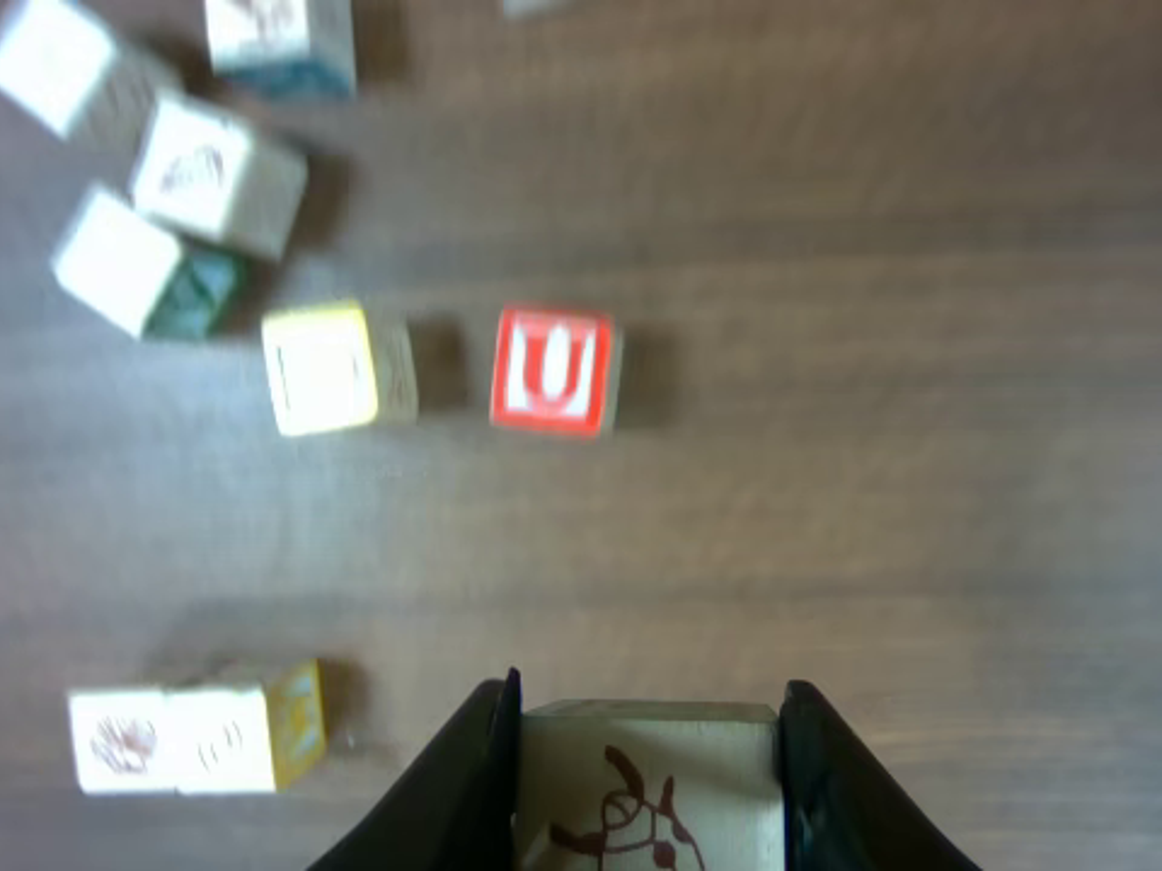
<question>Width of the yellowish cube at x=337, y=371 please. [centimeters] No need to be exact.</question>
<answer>4 cm</answer>
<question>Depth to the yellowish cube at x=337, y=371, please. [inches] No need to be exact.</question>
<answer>8 in</answer>
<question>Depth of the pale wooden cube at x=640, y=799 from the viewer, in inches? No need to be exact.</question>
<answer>3 in</answer>
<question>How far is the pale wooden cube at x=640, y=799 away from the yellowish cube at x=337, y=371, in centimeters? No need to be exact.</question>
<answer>16 cm</answer>
